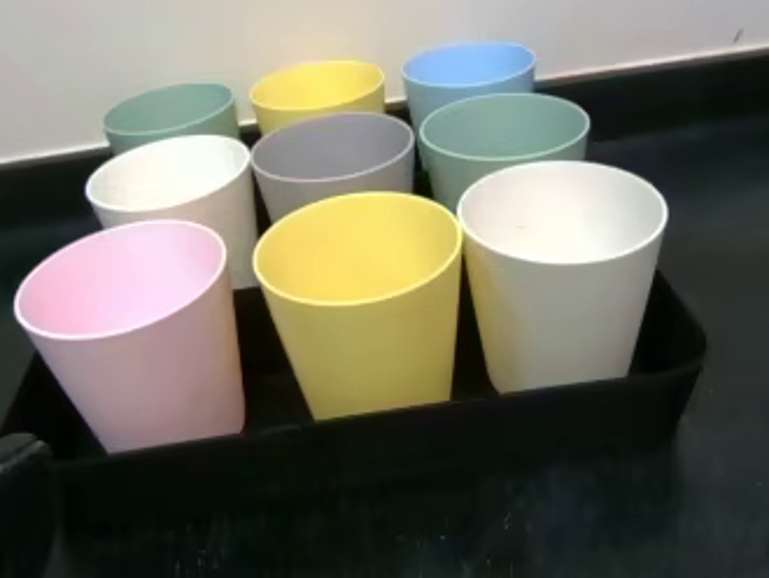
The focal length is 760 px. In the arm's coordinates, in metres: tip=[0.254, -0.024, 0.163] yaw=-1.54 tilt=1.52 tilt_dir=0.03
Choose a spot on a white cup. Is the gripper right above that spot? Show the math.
White cup: at (562, 273)
Spot straight below the gripper: below the image
Offset right in the image ≈ 0.045 m
Offset up in the image ≈ 0.145 m
Image right, in the arm's axes = (cos(yaw), sin(yaw)) = (cos(-1.54), sin(-1.54)) = (0.031, -1.000)
Image up, in the arm's axes = (-sin(yaw), cos(yaw)) = (1.000, 0.031)
Move = offset right × image right + offset up × image up = 0.045 × (0.031, -1.000) + 0.145 × (1.000, 0.031) = (0.146, -0.041) m
Target = tip + move = (0.254, -0.024) + (0.146, -0.041) = (0.400, -0.065) m
Length of the move = √(0.146² + (-0.041)²) = 0.152 m
Lined up (within 0.02 m)? 0.152 ≥ 0.02, so no
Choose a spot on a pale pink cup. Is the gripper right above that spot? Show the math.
Pale pink cup: at (131, 329)
Spot straight below the gripper: below the image
Offset right in the image ≈ -0.091 m
Offset up in the image ≈ 0.126 m
Image right, in the arm's axes = (cos(yaw), sin(yaw)) = (cos(-1.54), sin(-1.54)) = (0.031, -1.000)
Image up, in the arm's axes = (-sin(yaw), cos(yaw)) = (1.000, 0.031)
Move = offset right × image right + offset up × image up = -0.091 × (0.031, -1.000) + 0.126 × (1.000, 0.031) = (0.123, 0.095) m
Target = tip + move = (0.254, -0.024) + (0.123, 0.095) = (0.377, 0.071) m
Length of the move = √(0.123² + 0.095²) = 0.155 m
Lined up (within 0.02 m)? 0.155 ≥ 0.02, so no
